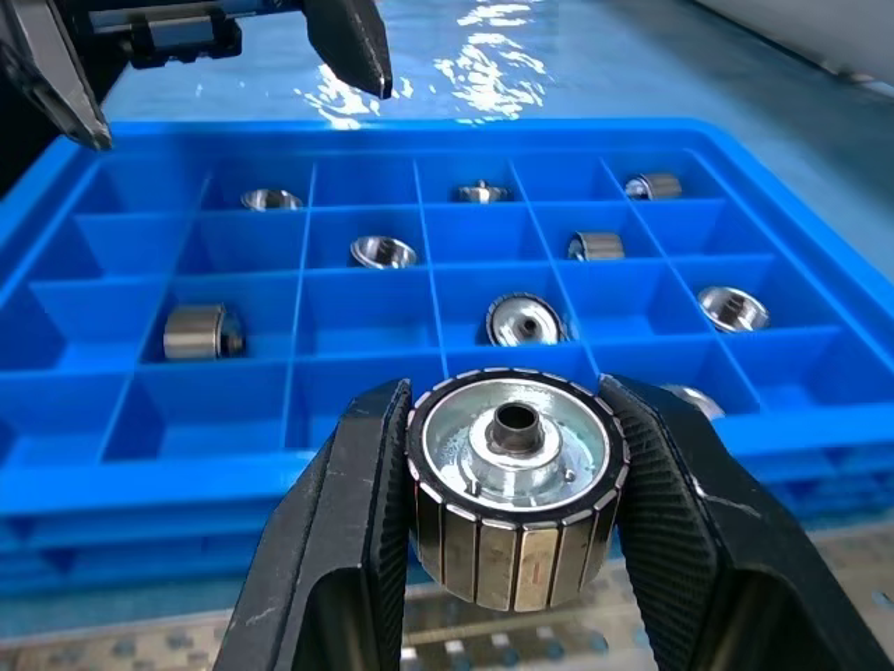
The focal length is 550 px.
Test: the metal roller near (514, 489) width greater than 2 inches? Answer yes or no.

No.

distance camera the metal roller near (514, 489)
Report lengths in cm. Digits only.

7.4

